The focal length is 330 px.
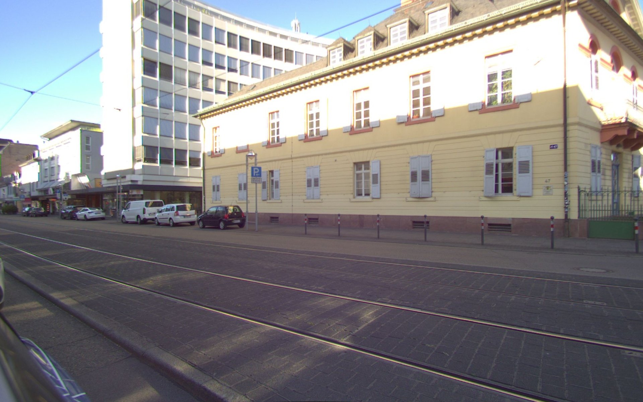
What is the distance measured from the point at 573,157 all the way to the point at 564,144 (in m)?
0.57

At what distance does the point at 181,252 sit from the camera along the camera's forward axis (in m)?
10.2

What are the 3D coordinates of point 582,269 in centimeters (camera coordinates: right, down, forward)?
(571, 145, 716)

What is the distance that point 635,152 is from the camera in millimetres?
16470

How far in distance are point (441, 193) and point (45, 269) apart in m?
14.8

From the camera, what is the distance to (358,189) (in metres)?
19.2

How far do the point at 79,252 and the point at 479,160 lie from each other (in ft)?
51.7

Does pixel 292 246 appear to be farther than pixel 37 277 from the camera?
Yes

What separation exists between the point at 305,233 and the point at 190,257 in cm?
802

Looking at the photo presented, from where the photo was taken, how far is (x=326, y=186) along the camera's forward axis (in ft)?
66.6

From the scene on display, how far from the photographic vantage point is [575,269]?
23.2 ft

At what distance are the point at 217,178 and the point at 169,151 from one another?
51.5ft

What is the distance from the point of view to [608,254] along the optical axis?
9.33 m

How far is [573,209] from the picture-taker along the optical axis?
41.8 feet

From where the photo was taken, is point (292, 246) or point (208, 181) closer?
point (292, 246)

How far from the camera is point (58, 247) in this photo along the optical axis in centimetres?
1188

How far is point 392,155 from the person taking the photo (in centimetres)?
1751

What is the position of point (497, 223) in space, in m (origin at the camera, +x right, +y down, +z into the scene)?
(7.78, 0.97, 14.36)

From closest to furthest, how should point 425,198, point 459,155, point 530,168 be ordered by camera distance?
point 530,168 < point 459,155 < point 425,198

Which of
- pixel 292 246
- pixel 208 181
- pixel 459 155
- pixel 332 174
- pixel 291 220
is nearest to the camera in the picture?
pixel 292 246

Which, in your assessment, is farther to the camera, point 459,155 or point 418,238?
point 459,155

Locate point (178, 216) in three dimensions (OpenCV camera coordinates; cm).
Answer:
(-977, 116, 2361)

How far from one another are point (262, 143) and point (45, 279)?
60.1ft
